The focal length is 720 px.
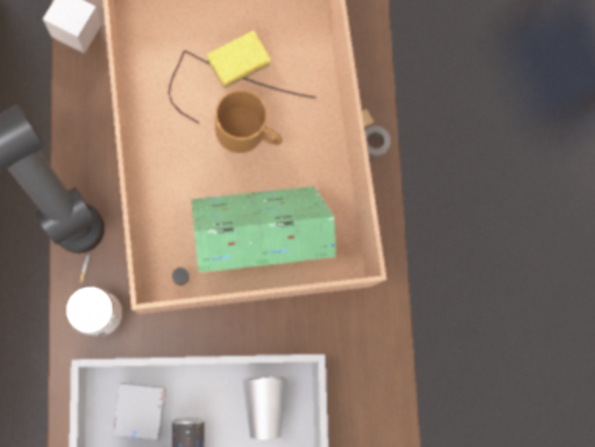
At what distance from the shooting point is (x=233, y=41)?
128.6 cm

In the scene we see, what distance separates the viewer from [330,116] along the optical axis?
1314 millimetres

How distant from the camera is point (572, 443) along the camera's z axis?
1918mm

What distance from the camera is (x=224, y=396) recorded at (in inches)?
47.40

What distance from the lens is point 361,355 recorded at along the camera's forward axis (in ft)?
4.088

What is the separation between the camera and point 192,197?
1.258 metres

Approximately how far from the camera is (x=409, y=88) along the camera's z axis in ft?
6.710

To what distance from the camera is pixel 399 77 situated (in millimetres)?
2047

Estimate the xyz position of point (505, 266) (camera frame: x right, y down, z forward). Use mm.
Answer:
(563, 117, 1983)

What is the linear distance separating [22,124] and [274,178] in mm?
483

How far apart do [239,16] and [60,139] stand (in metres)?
0.395

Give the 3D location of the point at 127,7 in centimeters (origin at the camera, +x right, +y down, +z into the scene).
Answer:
(-30.9, -39.3, 130.8)
